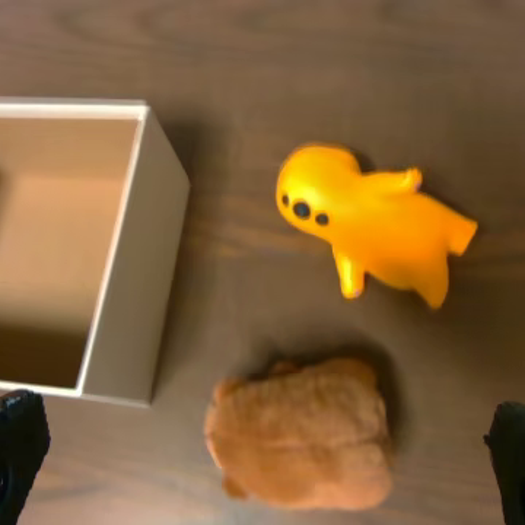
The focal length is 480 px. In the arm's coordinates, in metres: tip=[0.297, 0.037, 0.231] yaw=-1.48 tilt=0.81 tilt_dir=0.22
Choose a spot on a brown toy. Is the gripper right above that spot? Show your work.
Brown toy: pixel (295, 428)
Going straight down, the gripper lands at: (307, 440)
Gap right in the picture ≈ -0.005 m
Gap up in the picture ≈ 0.007 m
Picture right, in the arm's axes = (cos(yaw), sin(yaw)) = (cos(-1.48), sin(-1.48)) = (0.091, -0.996)
Picture up, in the arm's axes = (-sin(yaw), cos(yaw)) = (0.996, 0.091)
Move = gap right × picture right + gap up × picture up = -0.005 × (0.091, -0.996) + 0.007 × (0.996, 0.091) = (0.007, 0.006) m
Goal = tip + move = (0.297, 0.037) + (0.007, 0.006) = (0.304, 0.043) m
Distance to move = √(0.007² + 0.006²) = 0.009 m
Lined up (within 0.02 m)? 0.009 < 0.02, so yes
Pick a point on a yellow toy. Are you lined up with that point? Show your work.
Yellow toy: pixel (393, 232)
Going straight down, the gripper lands at: (307, 440)
Gap right in the picture ≈ 0.056 m
Gap up in the picture ≈ 0.123 m
Picture right, in the arm's axes = (cos(yaw), sin(yaw)) = (cos(-1.48), sin(-1.48)) = (0.091, -0.996)
Picture up, in the arm's axes = (-sin(yaw), cos(yaw)) = (0.996, 0.091)
Move = gap right × picture right + gap up × picture up = 0.056 × (0.091, -0.996) + 0.123 × (0.996, 0.091) = (0.128, -0.045) m
Goal = tip + move = (0.297, 0.037) + (0.128, -0.045) = (0.425, -0.008) m
Distance to move = √(0.128² + (-0.045)²) = 0.136 m
Lined up (within 0.02 m)? 0.136 ≥ 0.02, so no
